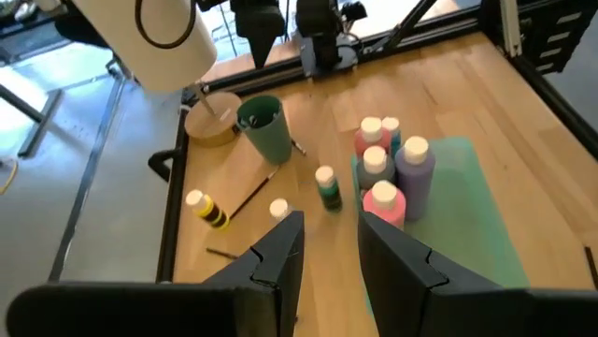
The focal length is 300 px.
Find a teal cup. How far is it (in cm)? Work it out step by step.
Pixel: (260, 113)
Edge pixels: (255, 98), (272, 164)
Apparent size = √((272 - 255)² + (164 - 98)²) = 68 px
True size ≈ 12.8 cm
Distance from the camera = focal length × true size / apparent size = 300 × 12.8 / 68 = 56.5 cm
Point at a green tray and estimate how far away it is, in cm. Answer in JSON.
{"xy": [460, 227], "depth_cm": 45.5}
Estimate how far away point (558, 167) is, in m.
0.473
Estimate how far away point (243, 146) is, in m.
0.653
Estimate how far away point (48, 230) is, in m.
1.808
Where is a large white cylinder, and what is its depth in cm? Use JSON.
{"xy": [166, 69], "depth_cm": 50.1}
